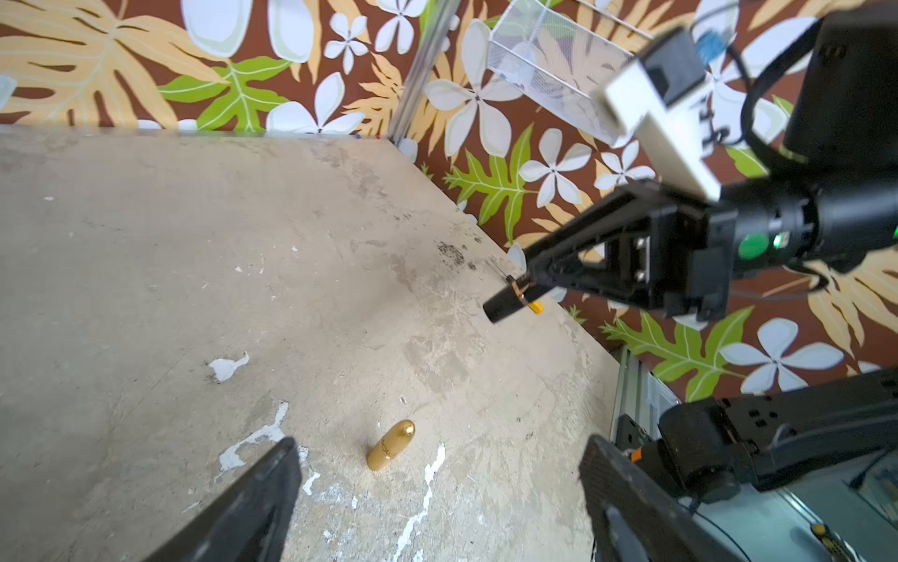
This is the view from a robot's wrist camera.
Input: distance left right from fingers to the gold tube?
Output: left by 42 millimetres
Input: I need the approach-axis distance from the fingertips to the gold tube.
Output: about 109 millimetres
